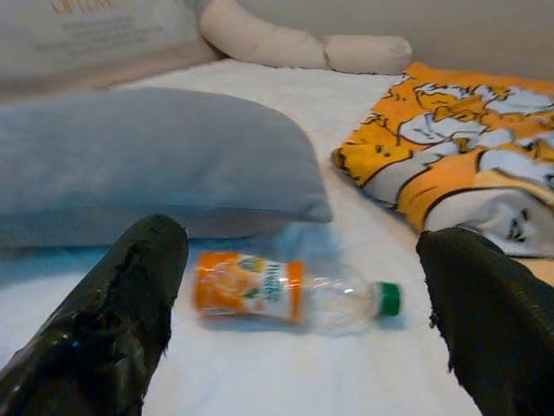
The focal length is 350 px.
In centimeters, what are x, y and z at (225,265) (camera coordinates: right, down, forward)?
(-4.5, 5.0, 29.3)

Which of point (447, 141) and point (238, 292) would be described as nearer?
point (238, 292)

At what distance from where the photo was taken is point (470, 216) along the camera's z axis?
1.031 feet

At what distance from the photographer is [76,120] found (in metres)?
0.332

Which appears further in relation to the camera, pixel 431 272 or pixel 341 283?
pixel 341 283

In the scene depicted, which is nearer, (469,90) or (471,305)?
(471,305)

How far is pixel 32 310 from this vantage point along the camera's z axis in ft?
1.099

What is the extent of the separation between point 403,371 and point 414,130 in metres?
0.494

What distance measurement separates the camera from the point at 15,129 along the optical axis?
0.318 metres

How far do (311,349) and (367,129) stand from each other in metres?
0.465

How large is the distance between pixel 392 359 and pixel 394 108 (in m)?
0.606

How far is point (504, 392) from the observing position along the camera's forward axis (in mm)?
67

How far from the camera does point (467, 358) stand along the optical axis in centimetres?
8.0

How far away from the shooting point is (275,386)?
10.48 inches

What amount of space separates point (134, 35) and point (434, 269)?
1.208m

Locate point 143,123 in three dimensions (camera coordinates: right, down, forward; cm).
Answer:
(-13.2, -7.9, 33.7)

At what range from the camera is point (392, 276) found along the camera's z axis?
0.349 m

